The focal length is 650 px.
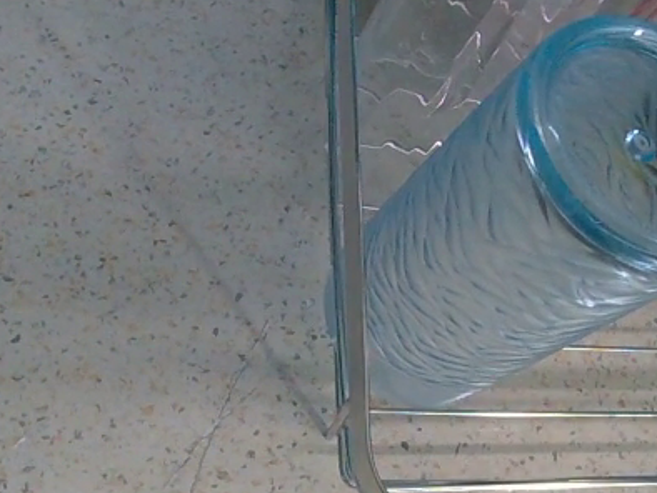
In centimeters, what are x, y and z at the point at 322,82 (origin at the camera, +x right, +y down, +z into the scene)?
(-0.3, -8.2, 33.8)

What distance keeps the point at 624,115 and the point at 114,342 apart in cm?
20.3

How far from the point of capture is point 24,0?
313 mm

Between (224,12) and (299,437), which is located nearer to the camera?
(299,437)

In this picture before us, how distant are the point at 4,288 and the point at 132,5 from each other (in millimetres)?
155

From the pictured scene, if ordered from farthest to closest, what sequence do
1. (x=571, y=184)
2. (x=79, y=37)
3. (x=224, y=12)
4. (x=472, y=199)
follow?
(x=224, y=12) → (x=79, y=37) → (x=472, y=199) → (x=571, y=184)

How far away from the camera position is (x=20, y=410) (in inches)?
9.58

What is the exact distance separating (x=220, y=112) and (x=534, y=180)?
0.21 meters

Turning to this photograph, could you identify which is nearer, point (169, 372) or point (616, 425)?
point (169, 372)

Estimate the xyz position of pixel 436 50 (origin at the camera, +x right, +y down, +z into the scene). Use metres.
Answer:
(0.036, -0.066, 0.227)

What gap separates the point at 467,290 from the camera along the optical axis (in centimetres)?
17.6

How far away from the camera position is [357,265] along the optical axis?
0.19m

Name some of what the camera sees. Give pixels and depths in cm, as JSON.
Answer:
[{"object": "blue cup", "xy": [549, 225], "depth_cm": 14.3}]

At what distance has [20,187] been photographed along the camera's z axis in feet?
0.91

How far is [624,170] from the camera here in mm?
146

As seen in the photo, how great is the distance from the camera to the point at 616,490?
0.960 feet

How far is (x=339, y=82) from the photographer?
21.0cm

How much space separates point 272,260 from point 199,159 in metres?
0.06
